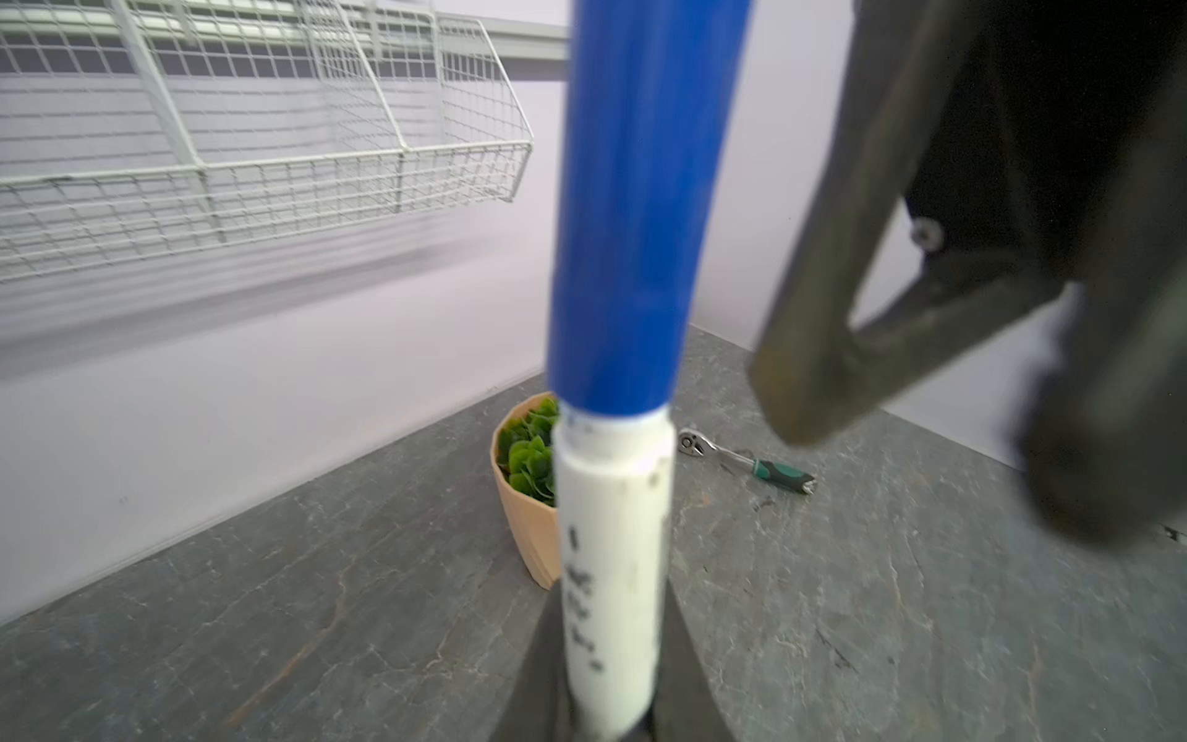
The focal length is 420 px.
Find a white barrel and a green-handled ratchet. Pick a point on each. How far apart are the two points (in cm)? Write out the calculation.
White barrel: pixel (611, 564), depth: about 5.4 cm
Green-handled ratchet: pixel (745, 460), depth: about 46.5 cm
Offset in the image plane: about 17.6 cm
Depth offset = 46.5 - 5.4 = 41.1 cm
Straight-line distance = sqrt(offset in the image plane^2 + depth offset^2) = sqrt(17.6^2 + 41.1^2) = 44.7 cm
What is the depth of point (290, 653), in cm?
31.3
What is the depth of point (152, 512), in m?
0.39
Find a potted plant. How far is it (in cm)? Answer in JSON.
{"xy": [534, 507], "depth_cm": 27.7}
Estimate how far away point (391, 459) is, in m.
0.48
